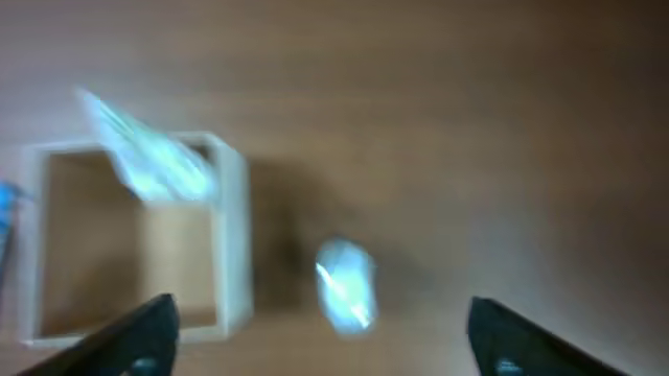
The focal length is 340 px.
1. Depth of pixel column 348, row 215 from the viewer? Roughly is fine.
41 cm
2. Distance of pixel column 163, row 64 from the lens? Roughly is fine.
43 cm
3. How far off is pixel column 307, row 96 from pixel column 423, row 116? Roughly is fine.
15 cm
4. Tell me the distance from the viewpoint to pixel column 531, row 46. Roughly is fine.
43 cm
